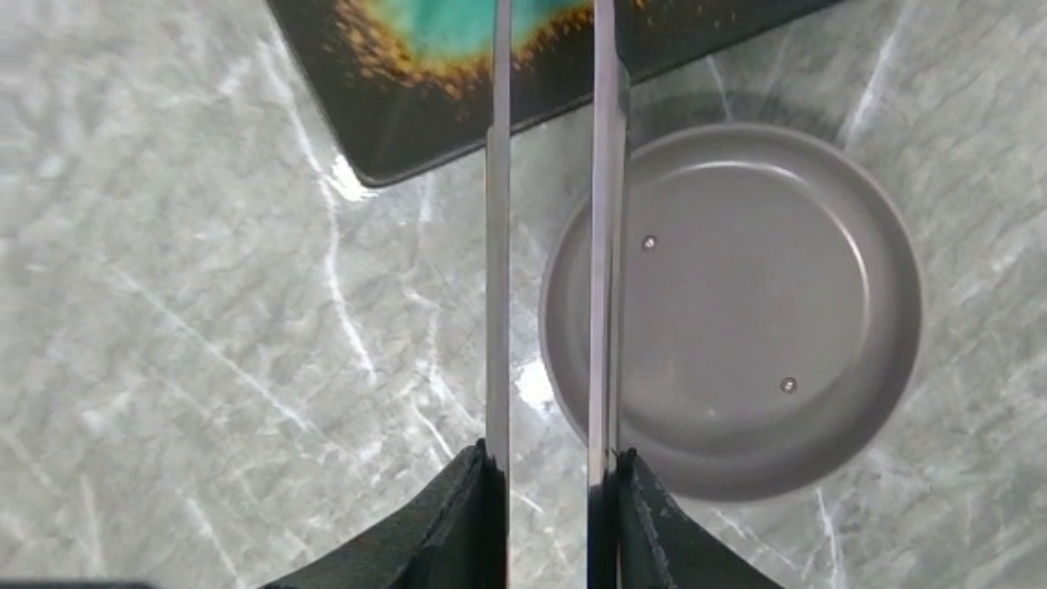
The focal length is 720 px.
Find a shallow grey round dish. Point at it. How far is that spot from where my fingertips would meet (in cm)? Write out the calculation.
Where the fingertips would meet: pixel (557, 466), depth ≈ 14.9 cm
Shallow grey round dish: pixel (770, 302), depth ≈ 23.0 cm
Ahead = object depth - fingertip depth = 23.0 - 14.9 = 8.1 cm
Right of the fingertips ≈ 6.5 cm
Down from the fingertips ≈ -4.2 cm
Straight-line distance = √(ahead² + right² + down²) = √(8.1² + 6.5² + (-4.2)²) = 11.2 cm
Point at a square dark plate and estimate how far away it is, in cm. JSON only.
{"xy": [381, 15], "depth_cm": 18.9}
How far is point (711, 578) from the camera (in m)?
0.083
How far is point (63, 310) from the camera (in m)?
0.245
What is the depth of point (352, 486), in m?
0.275
